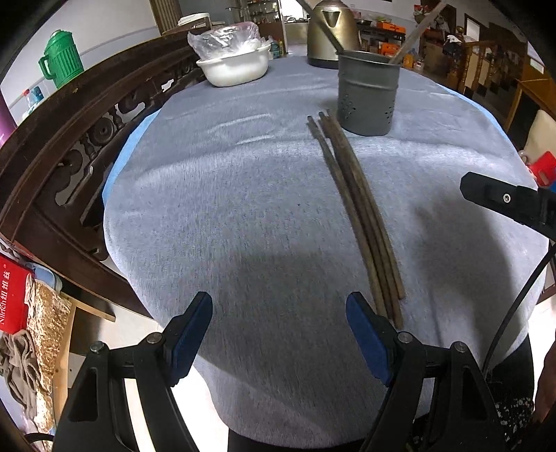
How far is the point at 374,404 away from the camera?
3.66 inches

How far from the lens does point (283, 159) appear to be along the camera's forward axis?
0.212 m

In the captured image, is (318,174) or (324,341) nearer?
(324,341)

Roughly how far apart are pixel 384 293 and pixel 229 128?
27.4cm

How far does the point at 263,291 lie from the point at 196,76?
811 millimetres

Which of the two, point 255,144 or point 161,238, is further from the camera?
point 255,144

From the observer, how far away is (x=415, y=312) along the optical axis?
0.394ft

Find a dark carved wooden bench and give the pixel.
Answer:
[70, 138]

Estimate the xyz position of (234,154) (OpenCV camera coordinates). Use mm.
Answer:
(-48, -94, 223)

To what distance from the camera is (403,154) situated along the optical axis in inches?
7.86

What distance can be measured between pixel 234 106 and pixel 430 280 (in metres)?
0.369

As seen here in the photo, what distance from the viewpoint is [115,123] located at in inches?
12.15

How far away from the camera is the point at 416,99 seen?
29.4 cm

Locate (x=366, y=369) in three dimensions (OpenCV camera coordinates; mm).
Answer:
(56, 82, 108)

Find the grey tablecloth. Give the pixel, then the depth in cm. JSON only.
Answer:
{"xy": [226, 208], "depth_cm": 18.7}

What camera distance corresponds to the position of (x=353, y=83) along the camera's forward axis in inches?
6.81

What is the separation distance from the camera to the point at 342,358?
0.374 feet

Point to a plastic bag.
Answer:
(223, 41)

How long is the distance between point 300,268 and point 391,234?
7.9cm

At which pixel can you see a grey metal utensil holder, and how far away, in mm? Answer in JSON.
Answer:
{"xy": [366, 93], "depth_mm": 176}

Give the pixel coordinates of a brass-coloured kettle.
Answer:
(330,31)

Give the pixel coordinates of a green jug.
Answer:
(62, 58)

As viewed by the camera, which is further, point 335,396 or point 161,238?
point 161,238
